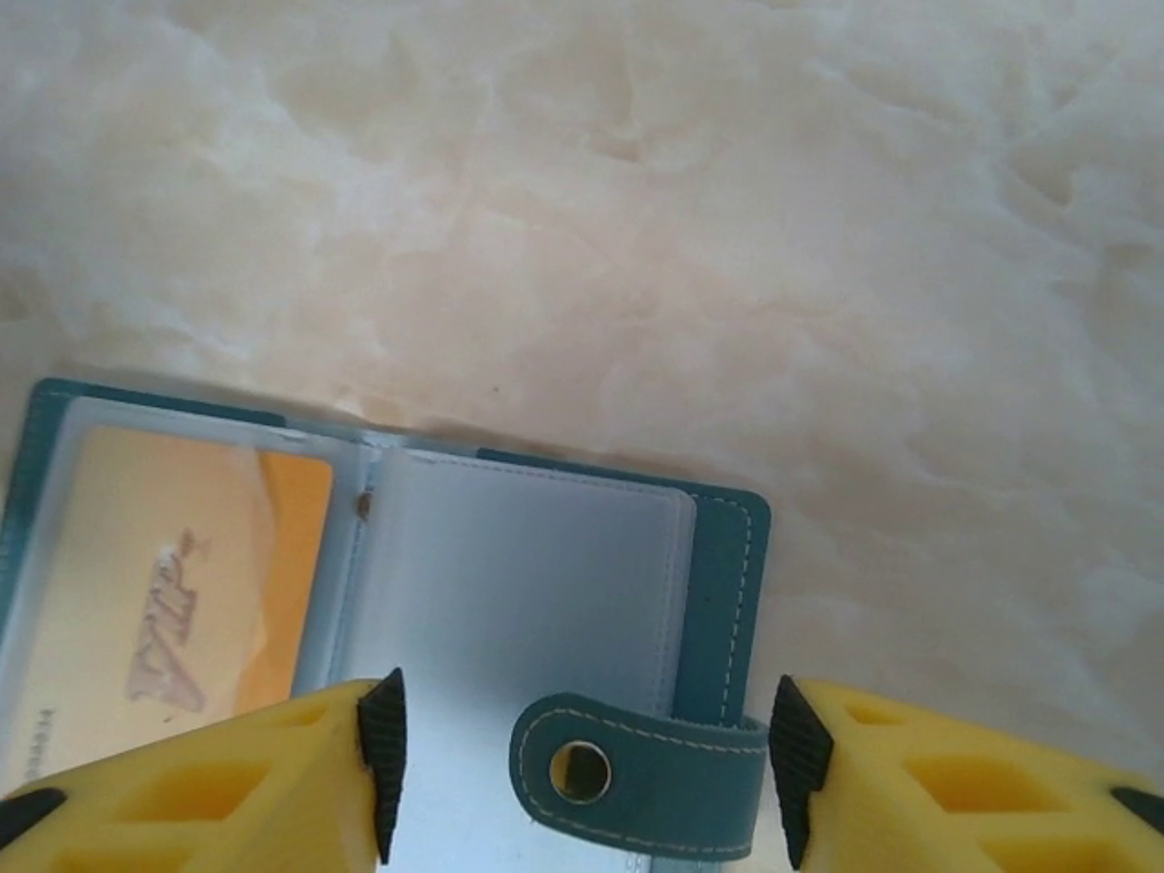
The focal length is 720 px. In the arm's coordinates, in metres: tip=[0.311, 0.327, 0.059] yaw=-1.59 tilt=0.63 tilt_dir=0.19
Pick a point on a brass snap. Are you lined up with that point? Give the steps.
Brass snap: pixel (579, 764)
Where the gripper would land, going straight down: (617, 670)
Offset right in the picture ≈ -0.006 m
Offset up in the picture ≈ -0.013 m
Picture right, in the arm's axes = (cos(yaw), sin(yaw)) = (cos(-1.59), sin(-1.59)) = (-0.019, -1.000)
Picture up, in the arm's axes = (-sin(yaw), cos(yaw)) = (1.000, -0.019)
Move = offset right · picture right + offset up · picture up = -0.006 · (-0.019, -1.000) + (-0.013) · (1.000, -0.019) = (-0.013, 0.006) m
Target = tip + move = (0.311, 0.327) + (-0.013, 0.006) = (0.298, 0.333) m
Distance to move = √((-0.013)² + 0.006²) = 0.014 m
Lined up (within 0.02 m)? 0.014 < 0.02, so yes
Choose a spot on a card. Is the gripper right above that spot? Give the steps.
Card: pixel (179, 568)
Where the gripper would land, going straight down: (617, 670)
Offset right in the picture ≈ -0.085 m
Offset up in the picture ≈ 0.019 m
Picture right, in the arm's axes = (cos(yaw), sin(yaw)) = (cos(-1.59), sin(-1.59)) = (-0.019, -1.000)
Picture up, in the arm's axes = (-sin(yaw), cos(yaw)) = (1.000, -0.019)
Move = offset right · picture right + offset up · picture up = -0.085 · (-0.019, -1.000) + 0.019 · (1.000, -0.019) = (0.021, 0.085) m
Target = tip + move = (0.311, 0.327) + (0.021, 0.085) = (0.332, 0.412) m
Distance to move = √(0.021² + 0.085²) = 0.088 m
Lined up (within 0.02 m)? 0.088 ≥ 0.02, so no
